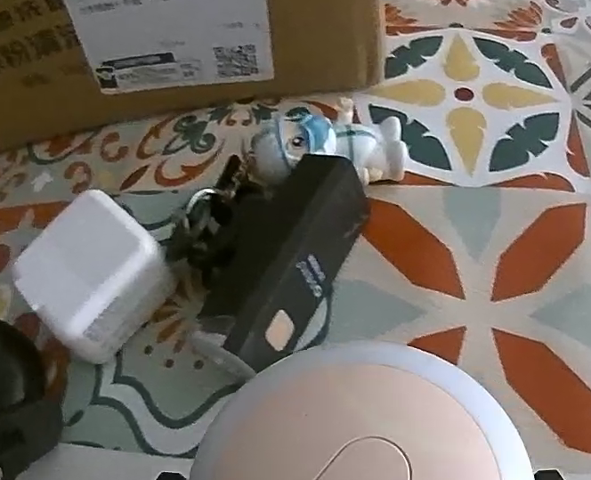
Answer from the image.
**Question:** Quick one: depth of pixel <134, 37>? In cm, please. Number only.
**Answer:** 20.0

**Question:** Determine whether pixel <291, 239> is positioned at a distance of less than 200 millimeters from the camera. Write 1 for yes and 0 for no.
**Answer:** 1

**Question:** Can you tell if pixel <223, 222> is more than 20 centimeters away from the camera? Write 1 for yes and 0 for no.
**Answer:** 0

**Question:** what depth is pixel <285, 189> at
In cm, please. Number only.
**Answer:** 16.9

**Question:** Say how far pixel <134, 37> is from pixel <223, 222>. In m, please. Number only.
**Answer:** 0.089

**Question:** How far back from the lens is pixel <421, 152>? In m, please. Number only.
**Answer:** 0.204

